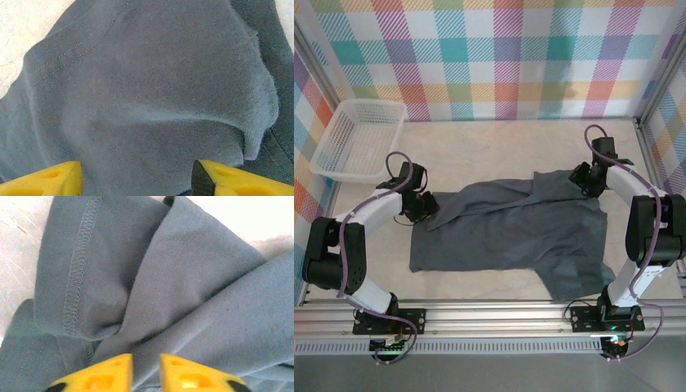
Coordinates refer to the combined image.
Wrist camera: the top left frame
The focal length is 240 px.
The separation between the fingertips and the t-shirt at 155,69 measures 4.8 cm.
